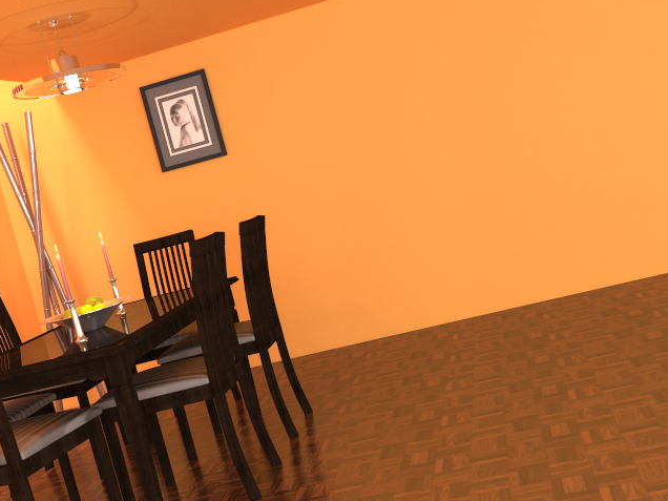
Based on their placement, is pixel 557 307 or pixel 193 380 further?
pixel 557 307

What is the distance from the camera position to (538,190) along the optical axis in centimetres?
456

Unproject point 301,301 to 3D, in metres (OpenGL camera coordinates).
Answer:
(-0.17, -0.27, -4.82)

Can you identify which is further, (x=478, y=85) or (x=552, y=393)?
(x=478, y=85)

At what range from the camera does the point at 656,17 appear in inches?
172

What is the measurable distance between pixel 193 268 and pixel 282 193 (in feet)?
6.66

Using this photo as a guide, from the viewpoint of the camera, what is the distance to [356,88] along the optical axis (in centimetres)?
464

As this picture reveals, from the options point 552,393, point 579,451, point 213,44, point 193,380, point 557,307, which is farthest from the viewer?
point 213,44

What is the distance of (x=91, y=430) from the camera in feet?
8.96

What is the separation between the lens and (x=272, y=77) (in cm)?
469

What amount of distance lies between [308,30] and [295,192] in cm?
82

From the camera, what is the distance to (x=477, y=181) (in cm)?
461

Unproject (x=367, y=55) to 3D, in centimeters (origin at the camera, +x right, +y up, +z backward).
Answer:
(16, 97, -461)

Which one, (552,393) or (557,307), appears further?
(557,307)

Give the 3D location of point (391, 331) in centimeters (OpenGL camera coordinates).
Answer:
(29, -41, -477)

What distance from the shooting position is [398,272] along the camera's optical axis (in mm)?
4725

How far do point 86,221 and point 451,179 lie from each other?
76.3 inches

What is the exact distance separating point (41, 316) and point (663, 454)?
3.63 meters

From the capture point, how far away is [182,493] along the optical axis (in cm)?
307

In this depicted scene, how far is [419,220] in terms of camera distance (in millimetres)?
4673

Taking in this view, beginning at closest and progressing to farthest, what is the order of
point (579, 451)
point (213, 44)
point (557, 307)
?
point (579, 451)
point (557, 307)
point (213, 44)

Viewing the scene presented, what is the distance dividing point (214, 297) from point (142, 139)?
2.16 metres

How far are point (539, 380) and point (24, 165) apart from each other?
10.0ft
